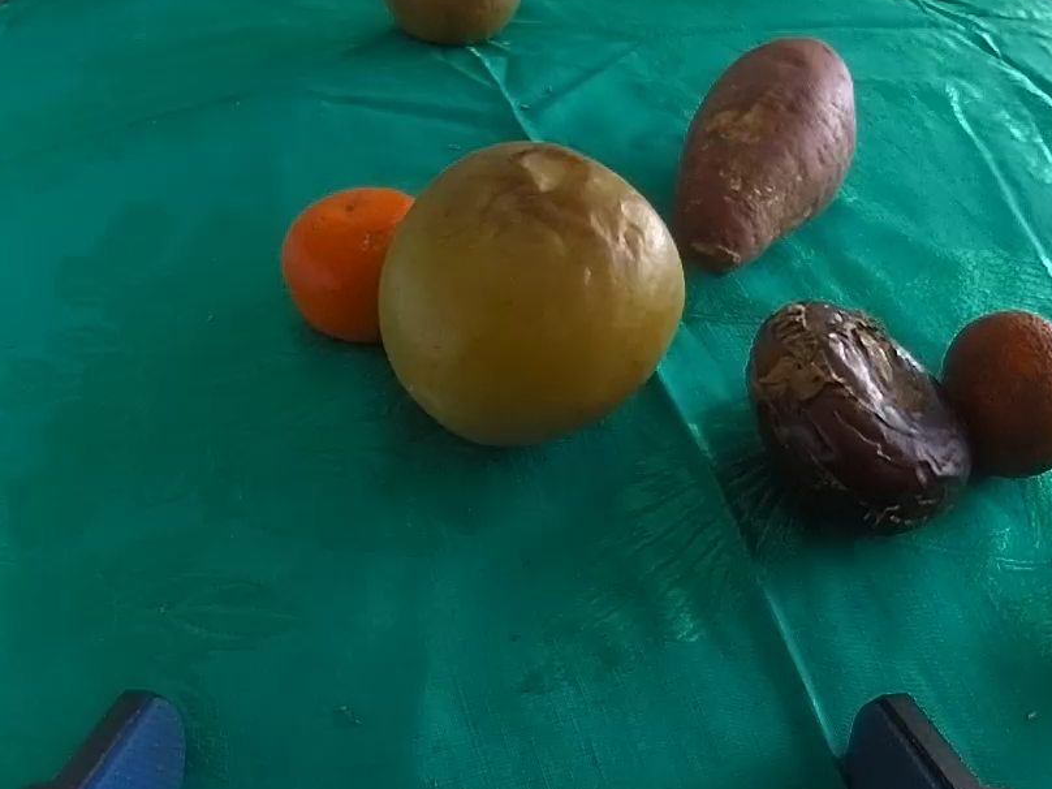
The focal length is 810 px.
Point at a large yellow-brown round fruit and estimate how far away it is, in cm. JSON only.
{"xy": [529, 289], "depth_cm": 11.8}
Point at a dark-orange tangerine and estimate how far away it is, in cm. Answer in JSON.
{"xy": [1013, 393], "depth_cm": 12.3}
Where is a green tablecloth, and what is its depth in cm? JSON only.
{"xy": [288, 602], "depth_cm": 12.7}
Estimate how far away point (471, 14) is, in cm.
23.9
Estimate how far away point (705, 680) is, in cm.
11.8
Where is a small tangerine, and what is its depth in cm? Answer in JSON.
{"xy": [336, 263], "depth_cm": 14.9}
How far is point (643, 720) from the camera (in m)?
0.114
